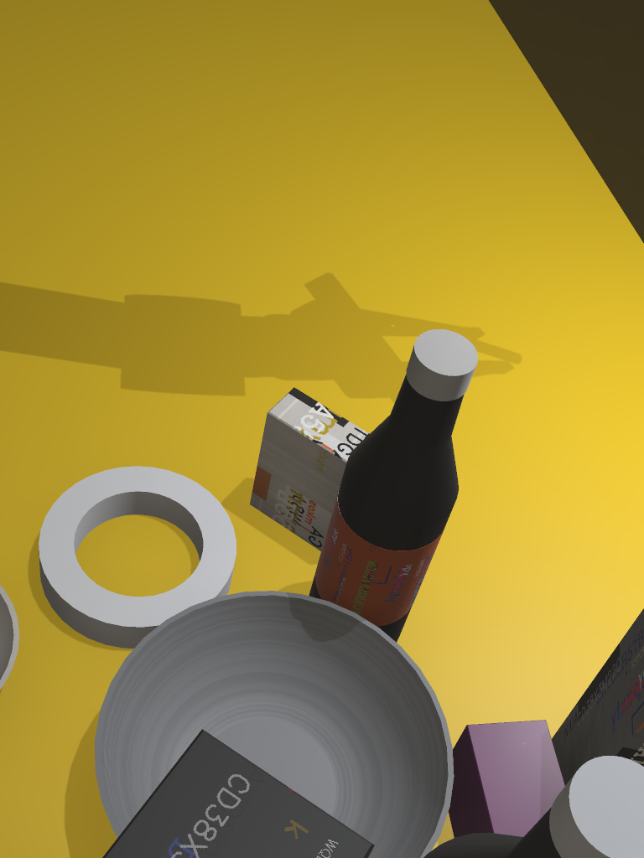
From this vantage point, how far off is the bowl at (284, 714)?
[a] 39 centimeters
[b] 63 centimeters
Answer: b
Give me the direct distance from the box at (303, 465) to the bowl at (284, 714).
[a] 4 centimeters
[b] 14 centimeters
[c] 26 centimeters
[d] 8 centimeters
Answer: b
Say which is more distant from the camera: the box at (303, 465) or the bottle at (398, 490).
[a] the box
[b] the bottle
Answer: a
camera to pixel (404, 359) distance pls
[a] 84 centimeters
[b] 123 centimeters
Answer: a
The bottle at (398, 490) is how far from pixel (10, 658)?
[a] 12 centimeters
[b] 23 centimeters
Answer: b
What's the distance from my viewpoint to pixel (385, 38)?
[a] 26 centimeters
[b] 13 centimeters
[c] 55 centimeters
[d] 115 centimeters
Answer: d
